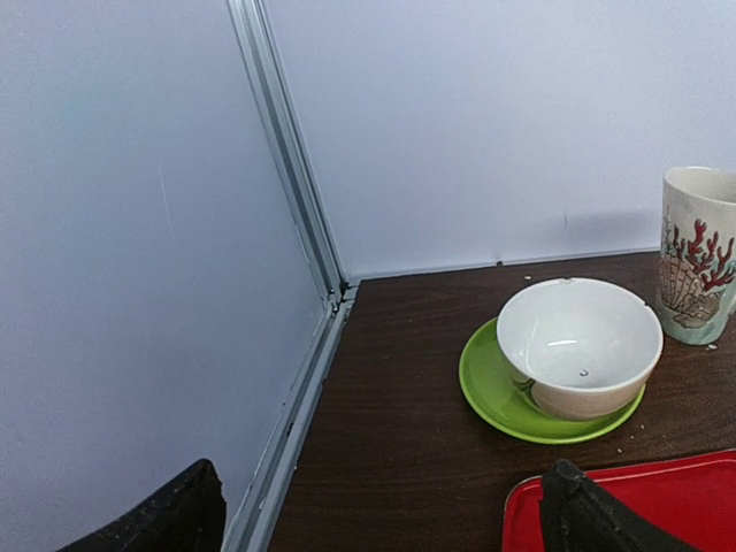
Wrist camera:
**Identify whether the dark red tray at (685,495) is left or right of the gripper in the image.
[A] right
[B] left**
[A]

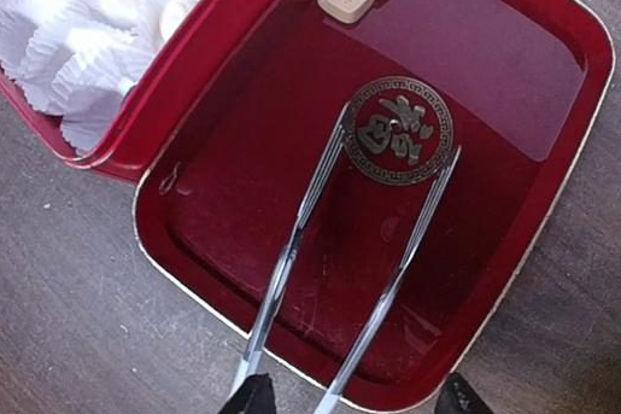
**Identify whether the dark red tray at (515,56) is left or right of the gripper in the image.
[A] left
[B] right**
[B]

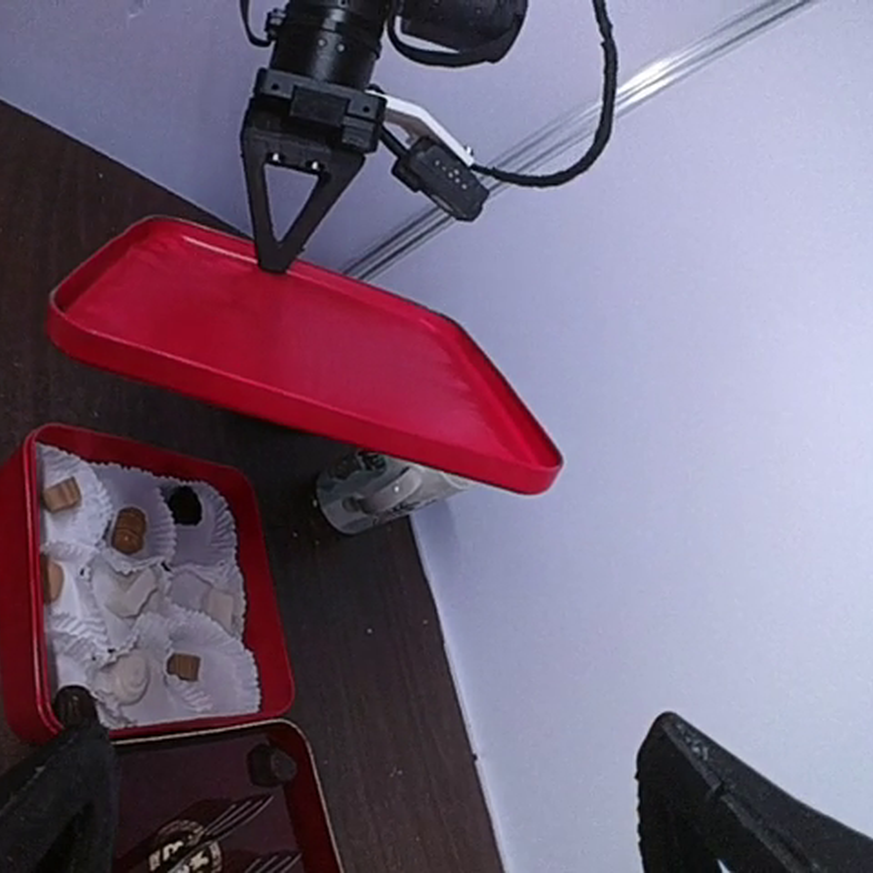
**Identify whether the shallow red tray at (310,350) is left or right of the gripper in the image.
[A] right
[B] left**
[B]

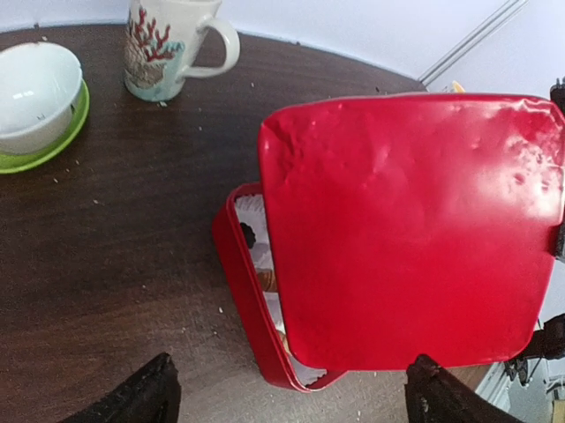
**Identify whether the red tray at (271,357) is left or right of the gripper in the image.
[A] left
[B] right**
[A]

